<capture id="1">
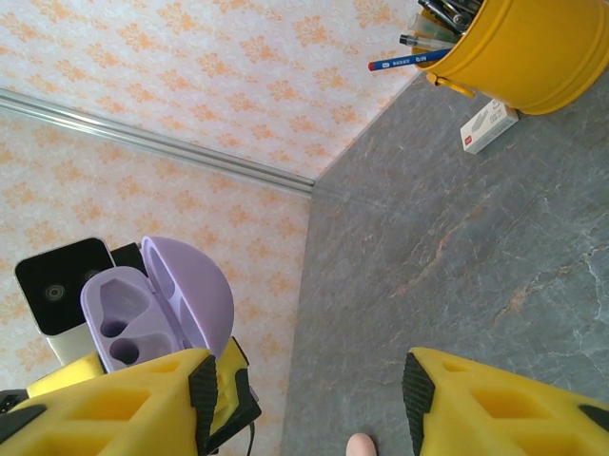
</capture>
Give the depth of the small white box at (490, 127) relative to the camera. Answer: About 349 millimeters
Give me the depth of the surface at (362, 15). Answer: About 503 millimeters
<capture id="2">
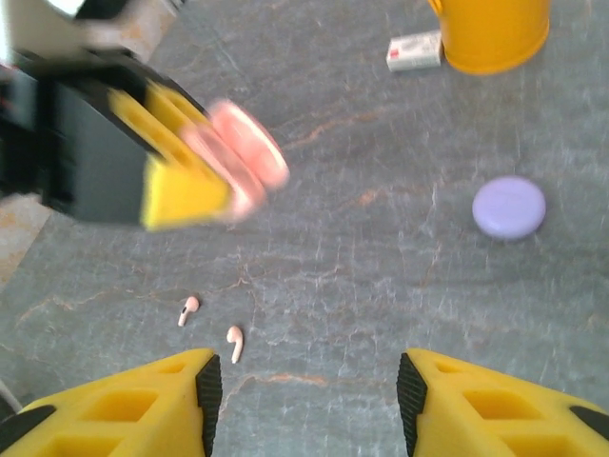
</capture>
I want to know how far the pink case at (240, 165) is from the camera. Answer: About 184 millimeters
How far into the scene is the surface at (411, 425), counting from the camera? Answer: About 83 millimeters
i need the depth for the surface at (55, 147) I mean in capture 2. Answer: About 159 millimeters
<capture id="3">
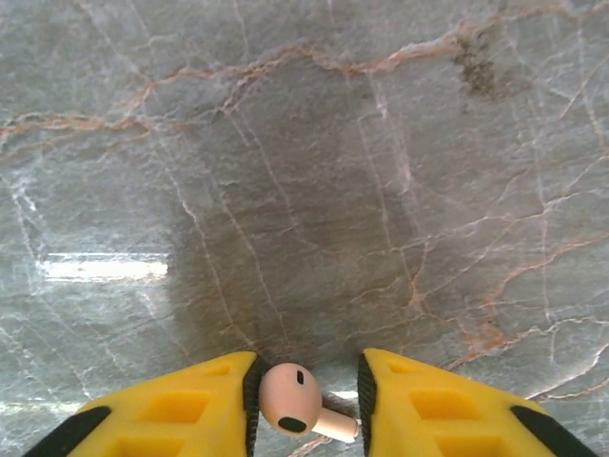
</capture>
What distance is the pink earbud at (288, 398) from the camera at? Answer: About 84 millimeters
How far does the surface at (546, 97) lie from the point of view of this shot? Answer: About 72 millimeters
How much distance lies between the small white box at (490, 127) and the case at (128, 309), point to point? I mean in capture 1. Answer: About 346 millimeters
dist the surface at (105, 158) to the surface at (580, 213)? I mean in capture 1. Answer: About 860 millimeters
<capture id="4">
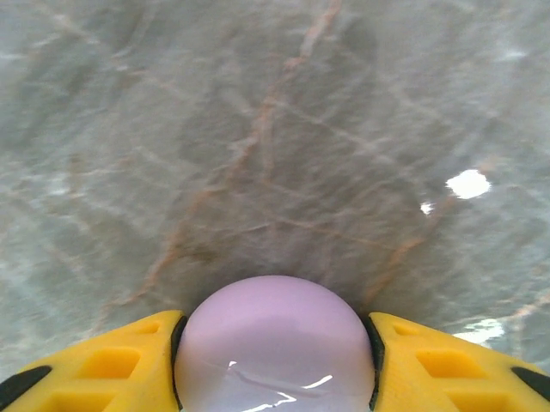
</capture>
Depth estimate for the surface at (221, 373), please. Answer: About 74 millimeters
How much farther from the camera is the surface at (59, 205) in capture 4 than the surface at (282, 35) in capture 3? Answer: 21 millimeters
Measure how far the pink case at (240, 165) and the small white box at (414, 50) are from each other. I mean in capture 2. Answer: About 291 millimeters
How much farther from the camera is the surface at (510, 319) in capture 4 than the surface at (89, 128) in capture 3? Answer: 20 millimeters
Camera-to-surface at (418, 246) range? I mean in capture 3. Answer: About 83 millimeters
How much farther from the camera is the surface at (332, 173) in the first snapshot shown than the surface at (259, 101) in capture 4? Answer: 715 millimeters
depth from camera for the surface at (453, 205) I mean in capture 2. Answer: About 313 millimeters
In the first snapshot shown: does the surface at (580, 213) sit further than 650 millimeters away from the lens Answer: No
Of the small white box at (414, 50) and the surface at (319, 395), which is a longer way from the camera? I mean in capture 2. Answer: The small white box at (414, 50)
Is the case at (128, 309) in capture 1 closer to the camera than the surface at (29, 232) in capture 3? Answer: No
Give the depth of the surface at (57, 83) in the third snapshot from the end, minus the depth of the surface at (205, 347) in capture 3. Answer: 59 millimeters
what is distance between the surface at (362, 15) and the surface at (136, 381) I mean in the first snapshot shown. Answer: About 545 millimeters
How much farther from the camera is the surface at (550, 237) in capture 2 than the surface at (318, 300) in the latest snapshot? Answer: 191 millimeters
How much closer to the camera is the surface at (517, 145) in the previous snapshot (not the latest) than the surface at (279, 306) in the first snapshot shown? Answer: 783 millimeters
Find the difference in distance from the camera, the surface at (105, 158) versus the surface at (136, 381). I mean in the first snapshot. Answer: About 745 millimeters
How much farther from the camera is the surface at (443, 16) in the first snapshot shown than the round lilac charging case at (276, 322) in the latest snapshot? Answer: 227 millimeters
